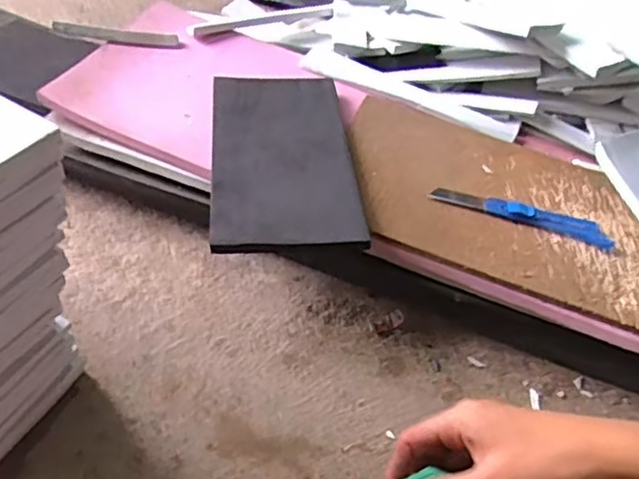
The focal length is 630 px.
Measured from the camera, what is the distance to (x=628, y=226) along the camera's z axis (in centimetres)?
71.1

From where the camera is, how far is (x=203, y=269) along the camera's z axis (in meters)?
0.695

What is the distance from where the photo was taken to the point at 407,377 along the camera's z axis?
2.144ft

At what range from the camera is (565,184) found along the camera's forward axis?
745 mm

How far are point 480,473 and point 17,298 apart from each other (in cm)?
32.7

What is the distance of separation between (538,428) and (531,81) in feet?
1.871

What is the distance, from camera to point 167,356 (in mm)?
622

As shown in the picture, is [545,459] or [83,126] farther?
[83,126]

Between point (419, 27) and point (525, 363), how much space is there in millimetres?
458

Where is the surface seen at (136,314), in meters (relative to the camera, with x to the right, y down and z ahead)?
(-0.193, 0.079, 0.649)

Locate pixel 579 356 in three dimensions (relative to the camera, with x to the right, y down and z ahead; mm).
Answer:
(277, 125, 691)

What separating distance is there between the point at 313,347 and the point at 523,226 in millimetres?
258

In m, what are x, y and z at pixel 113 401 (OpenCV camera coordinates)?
(-0.194, 0.153, 0.581)

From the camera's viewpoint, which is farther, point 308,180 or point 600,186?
point 600,186

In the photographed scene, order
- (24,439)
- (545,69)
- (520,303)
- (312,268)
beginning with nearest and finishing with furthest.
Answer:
1. (24,439)
2. (520,303)
3. (312,268)
4. (545,69)

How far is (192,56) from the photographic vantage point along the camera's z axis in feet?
2.652

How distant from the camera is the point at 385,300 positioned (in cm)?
70.7

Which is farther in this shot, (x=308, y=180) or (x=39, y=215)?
(x=308, y=180)

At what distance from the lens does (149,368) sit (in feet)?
2.002

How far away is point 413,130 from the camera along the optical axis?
0.767 m

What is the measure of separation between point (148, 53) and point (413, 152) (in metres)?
0.362

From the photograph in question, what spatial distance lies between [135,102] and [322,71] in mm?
253

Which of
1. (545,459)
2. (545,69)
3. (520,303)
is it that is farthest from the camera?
(545,69)
